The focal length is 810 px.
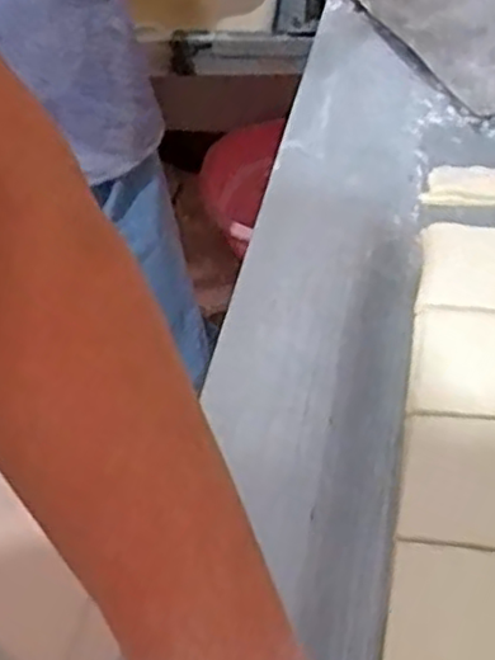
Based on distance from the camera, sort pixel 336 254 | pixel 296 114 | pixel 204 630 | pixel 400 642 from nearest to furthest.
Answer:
pixel 204 630 < pixel 400 642 < pixel 336 254 < pixel 296 114

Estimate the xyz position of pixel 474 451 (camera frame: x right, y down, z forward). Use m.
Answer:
(0.120, 0.064, 0.422)

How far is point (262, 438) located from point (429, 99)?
0.350 metres

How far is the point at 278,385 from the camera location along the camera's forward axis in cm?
49.2

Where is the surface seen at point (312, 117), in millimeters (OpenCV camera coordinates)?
(54, -175, 664)

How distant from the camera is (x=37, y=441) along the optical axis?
0.309 meters

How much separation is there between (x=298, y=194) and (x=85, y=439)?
351mm

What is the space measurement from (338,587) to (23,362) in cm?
19.0

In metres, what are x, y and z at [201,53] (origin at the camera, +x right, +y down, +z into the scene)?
(-0.072, -0.433, 1.283)

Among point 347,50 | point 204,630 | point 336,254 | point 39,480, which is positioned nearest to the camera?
point 204,630

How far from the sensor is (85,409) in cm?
29.9

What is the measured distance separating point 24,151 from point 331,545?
9.40 inches

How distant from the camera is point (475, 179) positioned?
0.575 metres

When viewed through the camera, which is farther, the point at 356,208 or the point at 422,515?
the point at 356,208

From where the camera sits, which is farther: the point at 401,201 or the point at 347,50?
the point at 347,50

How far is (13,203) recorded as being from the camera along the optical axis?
28.8 centimetres

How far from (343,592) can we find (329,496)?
0.179 feet

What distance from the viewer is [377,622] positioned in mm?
378

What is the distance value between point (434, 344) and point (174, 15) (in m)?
1.076

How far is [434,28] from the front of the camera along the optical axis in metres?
0.744

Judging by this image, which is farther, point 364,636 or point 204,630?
point 364,636

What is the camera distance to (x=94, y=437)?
298 millimetres

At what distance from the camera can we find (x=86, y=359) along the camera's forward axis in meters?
0.298
